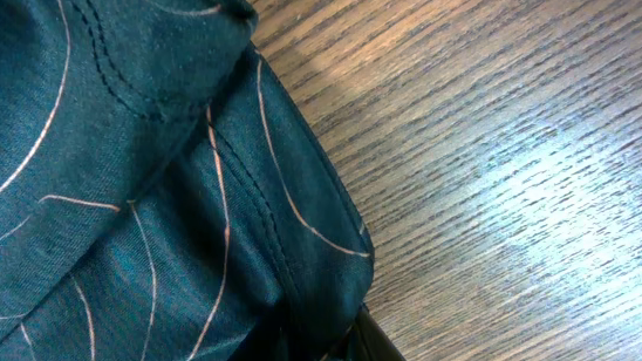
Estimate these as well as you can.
<question>Depth reading at pixel [436, 310]?</question>
<answer>9.9 cm</answer>
<question>Depth reading at pixel [100, 344]?</question>
<answer>9.6 cm</answer>
<question>Depth reading at pixel [521, 5]?</question>
<answer>8.1 cm</answer>
<question>Depth reading at pixel [388, 205]?</question>
<answer>9.1 cm</answer>
<question>Depth reading at pixel [20, 264]?</question>
<answer>8.8 cm</answer>
<question>Depth reading at pixel [442, 109]?</question>
<answer>8.5 cm</answer>
